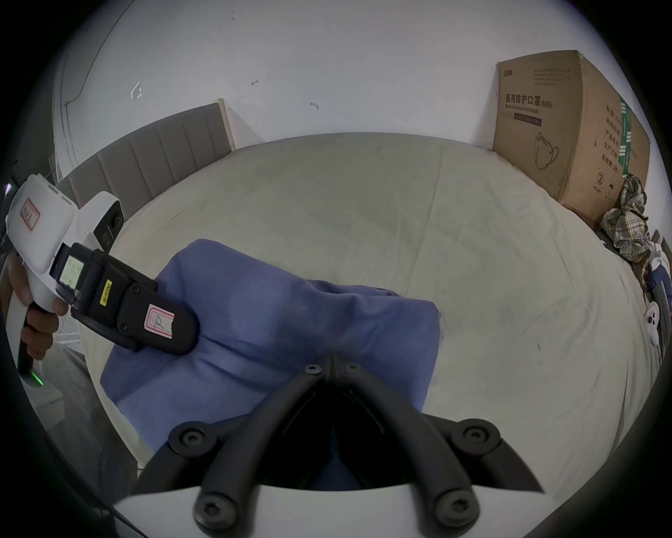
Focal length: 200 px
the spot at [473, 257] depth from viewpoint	18 centimetres
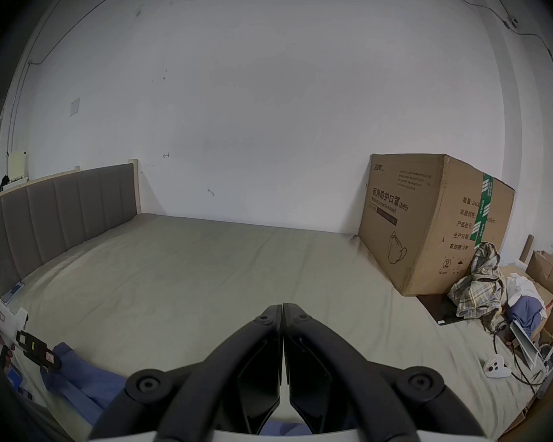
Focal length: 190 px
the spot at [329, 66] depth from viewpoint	83 centimetres
